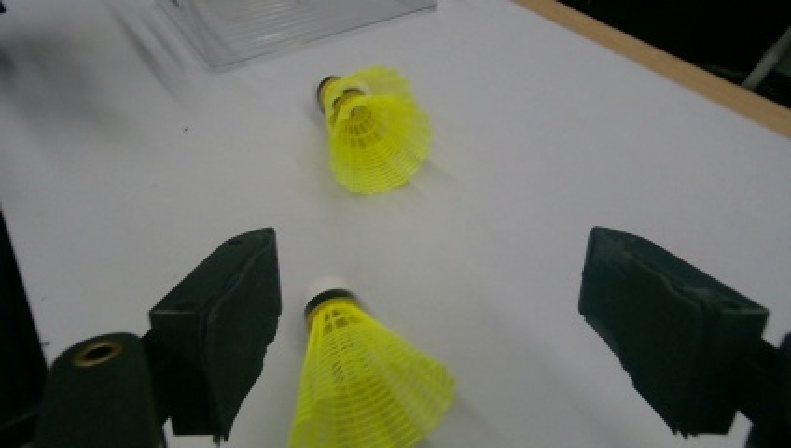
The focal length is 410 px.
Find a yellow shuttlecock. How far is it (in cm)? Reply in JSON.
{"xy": [377, 120], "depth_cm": 26.3}
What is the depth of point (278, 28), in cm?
38.5
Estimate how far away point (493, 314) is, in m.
0.214
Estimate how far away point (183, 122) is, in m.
0.292
